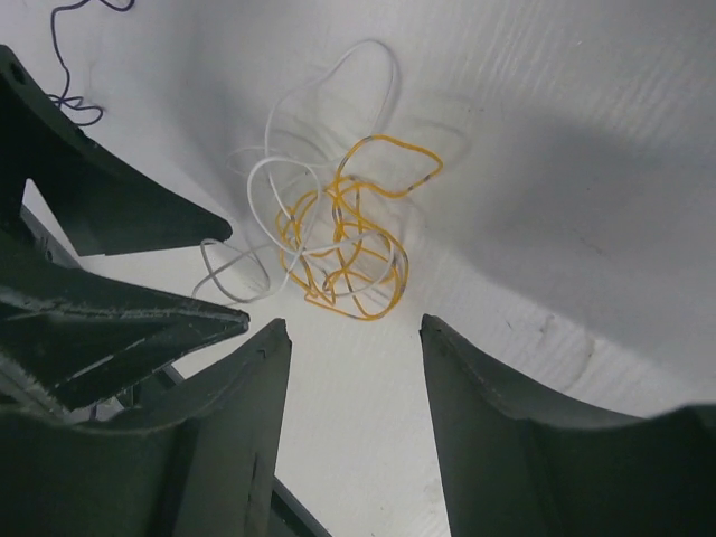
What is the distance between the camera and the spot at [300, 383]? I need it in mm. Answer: 263 millimetres
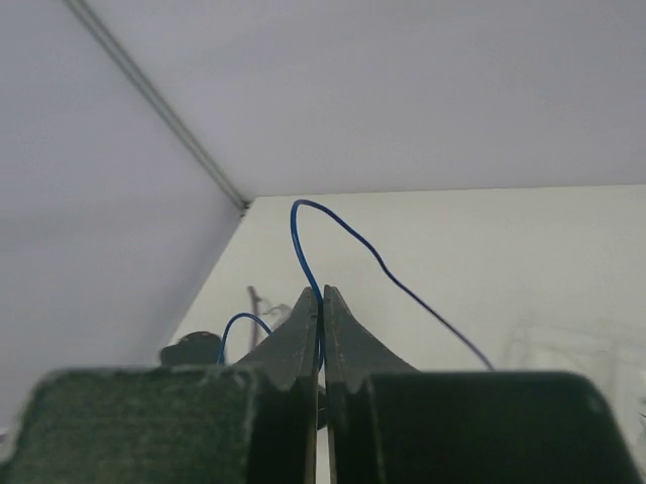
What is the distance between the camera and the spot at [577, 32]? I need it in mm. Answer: 512 millimetres
